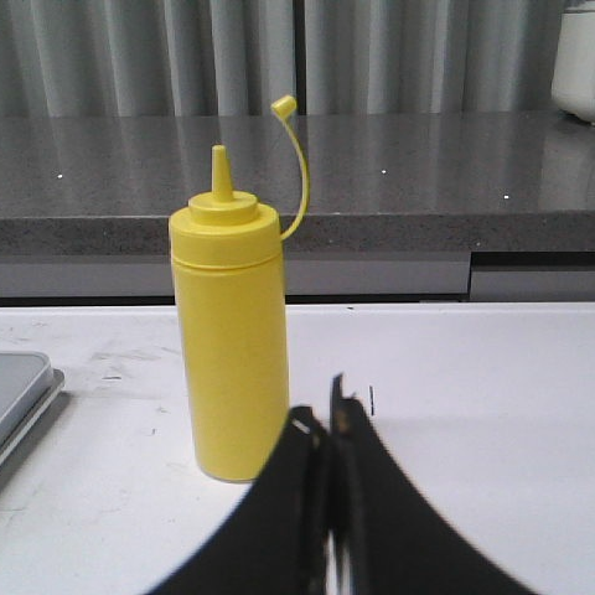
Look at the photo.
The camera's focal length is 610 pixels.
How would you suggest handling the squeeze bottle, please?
Grip it gently around the middle of its body and keep it upright, so that nothing is squeezed out of the nozzle.
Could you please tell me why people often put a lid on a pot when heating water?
A lid keeps heat and steam in, so the water boils sooner and less energy is used.
Along the direction of approach, how far does the point at (x=229, y=353) lie ahead of the tips in inches?
Something like 8.1 inches.
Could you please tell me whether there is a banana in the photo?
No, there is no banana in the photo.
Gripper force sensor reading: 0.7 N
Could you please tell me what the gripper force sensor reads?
The gripper force sensor reads 0.7 N.
Is the point at (x=229, y=353) to your left, gripper-wise? (Y/N)
Y
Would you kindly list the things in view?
In view are a yellow squeeze bottle with a tethered cap, a white work surface, a dark speckled counter, a grey corrugated backdrop, part of a grey flat object on the left, part of a white object at the upper right, and the dark gripper fingers.
